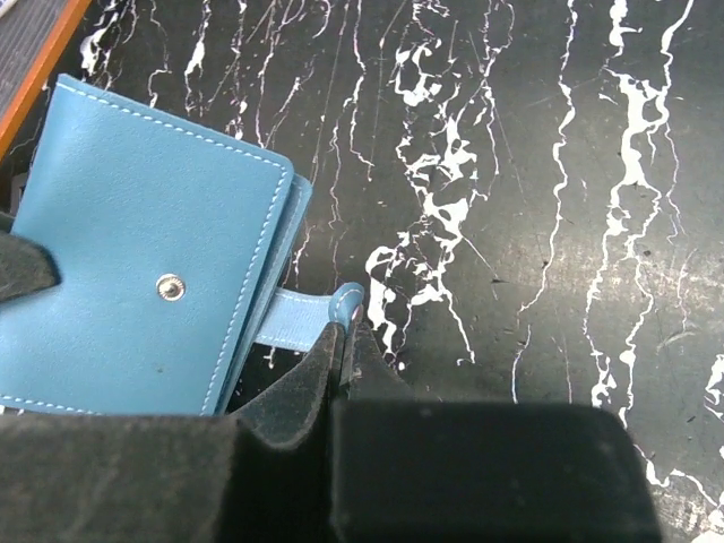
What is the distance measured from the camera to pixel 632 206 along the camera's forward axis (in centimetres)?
25.7

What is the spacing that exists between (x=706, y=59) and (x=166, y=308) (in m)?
0.290

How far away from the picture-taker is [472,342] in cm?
28.1

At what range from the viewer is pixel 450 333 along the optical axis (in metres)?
0.286

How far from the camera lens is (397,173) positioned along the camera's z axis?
0.312m

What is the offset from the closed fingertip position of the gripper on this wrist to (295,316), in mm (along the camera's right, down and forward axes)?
(-20, -3, 33)

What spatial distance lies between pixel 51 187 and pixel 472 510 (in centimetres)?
15.7

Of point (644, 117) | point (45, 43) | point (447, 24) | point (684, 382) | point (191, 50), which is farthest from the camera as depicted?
point (45, 43)

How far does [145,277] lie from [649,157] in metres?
0.252

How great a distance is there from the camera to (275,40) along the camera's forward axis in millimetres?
364

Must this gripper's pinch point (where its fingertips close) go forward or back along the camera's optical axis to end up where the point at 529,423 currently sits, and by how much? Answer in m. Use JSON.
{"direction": "back", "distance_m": 0.116}

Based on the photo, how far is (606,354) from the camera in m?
0.253

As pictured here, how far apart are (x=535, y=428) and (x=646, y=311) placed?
254 mm

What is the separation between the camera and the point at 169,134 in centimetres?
15.0

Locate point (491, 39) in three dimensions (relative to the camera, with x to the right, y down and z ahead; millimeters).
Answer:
(80, -143, 300)

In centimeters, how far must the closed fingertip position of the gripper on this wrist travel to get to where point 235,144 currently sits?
7.0

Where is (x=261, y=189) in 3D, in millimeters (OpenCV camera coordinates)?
(-33, -27, 163)

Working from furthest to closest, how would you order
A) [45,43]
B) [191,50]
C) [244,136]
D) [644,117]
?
[45,43] > [191,50] > [244,136] > [644,117]

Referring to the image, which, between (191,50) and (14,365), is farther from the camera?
(191,50)

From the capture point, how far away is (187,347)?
16.9 centimetres

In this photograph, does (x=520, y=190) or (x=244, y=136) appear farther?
(x=244, y=136)

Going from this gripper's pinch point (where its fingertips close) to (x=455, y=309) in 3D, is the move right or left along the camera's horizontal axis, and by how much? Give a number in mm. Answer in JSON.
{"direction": "right", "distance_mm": 60}

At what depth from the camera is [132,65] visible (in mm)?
418

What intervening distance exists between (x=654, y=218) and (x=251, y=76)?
0.287 m

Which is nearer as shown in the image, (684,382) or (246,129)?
(684,382)

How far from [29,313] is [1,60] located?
0.441 m

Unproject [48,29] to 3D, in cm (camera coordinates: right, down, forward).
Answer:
(-29.5, -22.7, 46.4)
